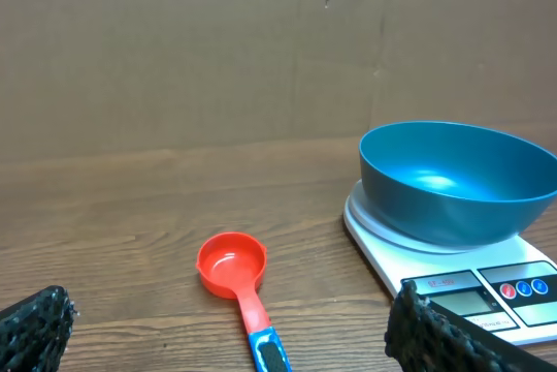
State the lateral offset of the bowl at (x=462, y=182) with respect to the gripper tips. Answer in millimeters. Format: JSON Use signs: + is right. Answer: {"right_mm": 252}
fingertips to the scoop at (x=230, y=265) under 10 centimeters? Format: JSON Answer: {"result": false}
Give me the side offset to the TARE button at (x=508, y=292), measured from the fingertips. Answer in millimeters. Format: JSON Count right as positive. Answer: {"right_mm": 226}
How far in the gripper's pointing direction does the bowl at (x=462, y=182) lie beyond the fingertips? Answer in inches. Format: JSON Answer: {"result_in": 10.4}
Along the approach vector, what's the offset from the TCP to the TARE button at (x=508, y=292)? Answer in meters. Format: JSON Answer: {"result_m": 0.138}
